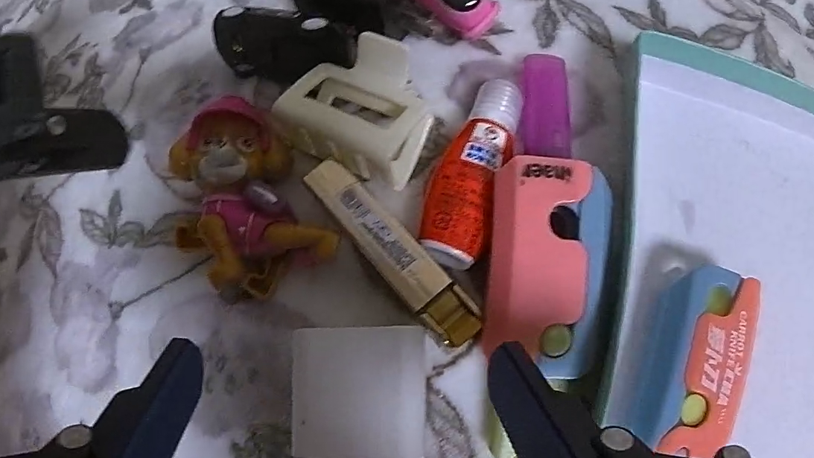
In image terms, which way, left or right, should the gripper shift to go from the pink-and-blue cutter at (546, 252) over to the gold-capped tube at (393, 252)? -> left
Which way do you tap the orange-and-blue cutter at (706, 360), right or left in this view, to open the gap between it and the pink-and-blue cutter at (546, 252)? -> right
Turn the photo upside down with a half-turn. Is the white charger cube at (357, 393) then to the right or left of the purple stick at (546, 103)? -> right
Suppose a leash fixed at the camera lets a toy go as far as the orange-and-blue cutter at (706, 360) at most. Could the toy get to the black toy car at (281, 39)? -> no
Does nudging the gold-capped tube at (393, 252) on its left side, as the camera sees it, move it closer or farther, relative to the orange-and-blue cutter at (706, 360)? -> closer
